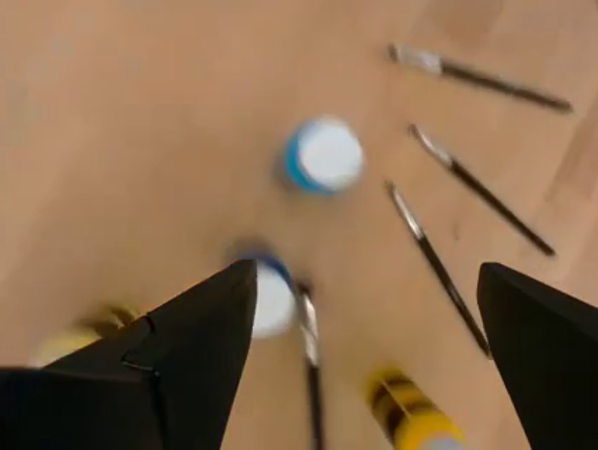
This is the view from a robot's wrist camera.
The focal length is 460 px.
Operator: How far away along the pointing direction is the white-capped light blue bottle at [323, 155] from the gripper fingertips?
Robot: about 89 millimeters
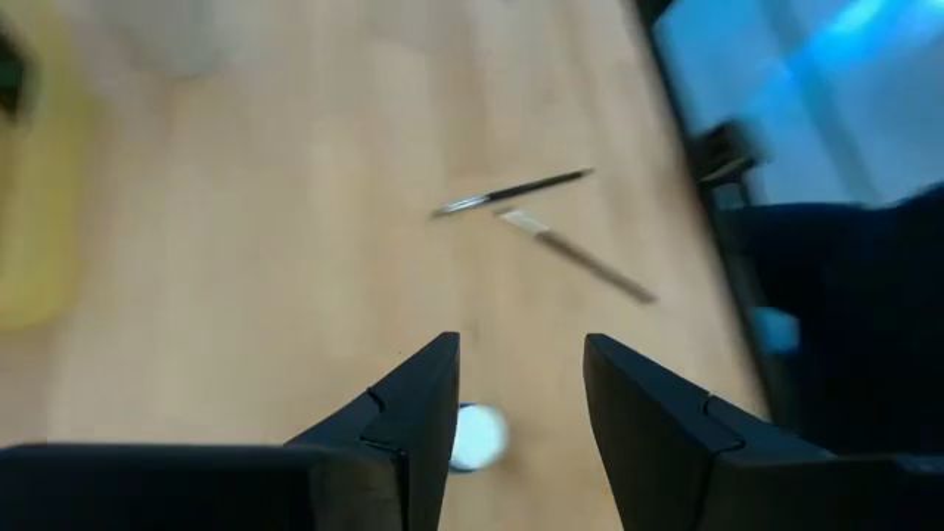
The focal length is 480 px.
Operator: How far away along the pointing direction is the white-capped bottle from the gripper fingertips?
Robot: about 79 millimeters
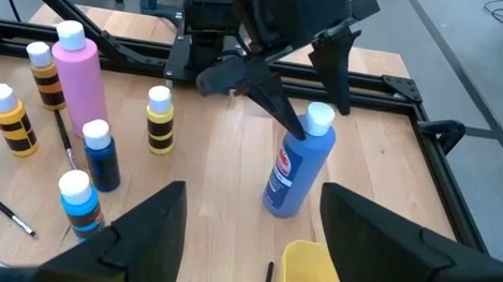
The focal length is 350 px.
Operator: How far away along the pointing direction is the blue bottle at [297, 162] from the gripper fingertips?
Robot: about 231 millimeters
